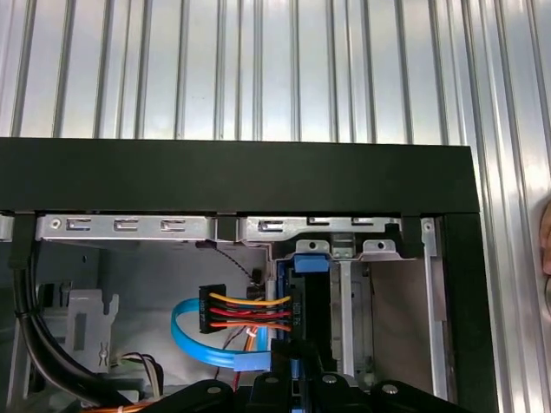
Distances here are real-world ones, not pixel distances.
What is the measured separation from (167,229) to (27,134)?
27.8 cm

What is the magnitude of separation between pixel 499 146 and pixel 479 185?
0.050 metres

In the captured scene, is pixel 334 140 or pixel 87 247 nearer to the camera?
pixel 87 247

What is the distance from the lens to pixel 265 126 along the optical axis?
1.172ft

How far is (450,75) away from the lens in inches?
14.93

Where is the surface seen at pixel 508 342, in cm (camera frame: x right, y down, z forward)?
(22.9, 13.3, 33.2)

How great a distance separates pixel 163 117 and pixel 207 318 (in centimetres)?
24.5

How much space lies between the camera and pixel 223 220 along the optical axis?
0.165 meters

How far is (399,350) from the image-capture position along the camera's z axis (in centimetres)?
24.6

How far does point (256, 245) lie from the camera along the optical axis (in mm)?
190

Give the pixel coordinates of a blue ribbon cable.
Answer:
(195, 347)

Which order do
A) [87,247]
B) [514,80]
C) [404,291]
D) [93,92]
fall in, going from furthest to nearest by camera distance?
[514,80]
[93,92]
[87,247]
[404,291]

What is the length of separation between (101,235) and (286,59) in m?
0.288

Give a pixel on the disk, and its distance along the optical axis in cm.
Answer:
[301, 303], 17.4 cm

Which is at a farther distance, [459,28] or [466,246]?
[459,28]

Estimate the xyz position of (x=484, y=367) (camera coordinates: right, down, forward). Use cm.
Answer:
(9.6, 7.4, 15.5)

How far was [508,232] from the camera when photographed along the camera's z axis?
0.350 metres

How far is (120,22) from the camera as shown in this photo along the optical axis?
0.367m

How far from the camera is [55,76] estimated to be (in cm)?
35.2
